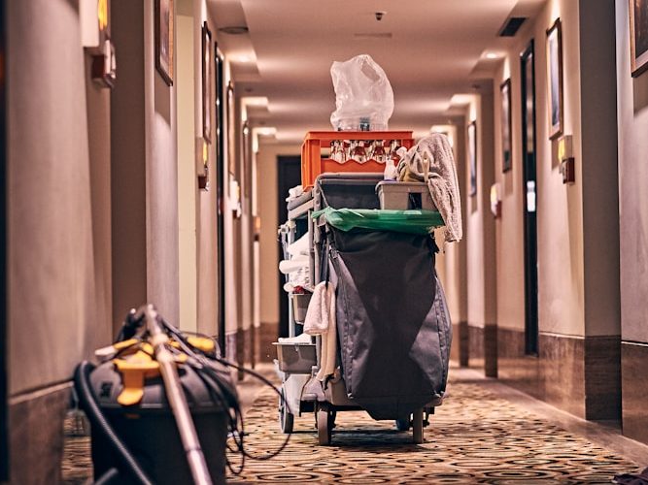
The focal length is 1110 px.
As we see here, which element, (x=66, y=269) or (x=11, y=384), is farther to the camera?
(x=66, y=269)

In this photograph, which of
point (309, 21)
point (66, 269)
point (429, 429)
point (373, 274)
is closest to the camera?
point (66, 269)

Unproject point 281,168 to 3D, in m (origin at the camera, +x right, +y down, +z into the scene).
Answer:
(-0.62, -1.08, 16.20)

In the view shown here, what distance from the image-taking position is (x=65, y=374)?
3.09m

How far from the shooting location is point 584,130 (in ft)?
23.1

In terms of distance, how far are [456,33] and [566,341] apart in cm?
302

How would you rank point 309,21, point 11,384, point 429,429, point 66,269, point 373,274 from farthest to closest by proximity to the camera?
point 309,21 > point 429,429 > point 373,274 > point 66,269 > point 11,384

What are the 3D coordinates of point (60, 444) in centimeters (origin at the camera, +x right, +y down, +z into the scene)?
(-70, 54, 296)

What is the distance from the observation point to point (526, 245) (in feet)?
30.9

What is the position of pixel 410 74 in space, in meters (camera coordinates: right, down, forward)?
(0.85, -1.66, 10.90)

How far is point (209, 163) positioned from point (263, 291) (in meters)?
8.10

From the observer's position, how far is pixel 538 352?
8.54 m

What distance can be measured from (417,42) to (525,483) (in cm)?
580

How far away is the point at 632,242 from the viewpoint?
5761 mm

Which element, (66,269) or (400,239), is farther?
(400,239)

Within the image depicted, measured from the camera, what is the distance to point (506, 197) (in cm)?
1023

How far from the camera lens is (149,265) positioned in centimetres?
454

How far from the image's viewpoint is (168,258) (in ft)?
17.8

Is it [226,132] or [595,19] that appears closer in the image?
[595,19]

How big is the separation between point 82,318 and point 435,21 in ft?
19.5

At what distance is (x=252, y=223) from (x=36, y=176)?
1086cm

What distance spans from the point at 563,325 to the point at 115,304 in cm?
401

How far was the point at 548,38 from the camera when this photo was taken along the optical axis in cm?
810
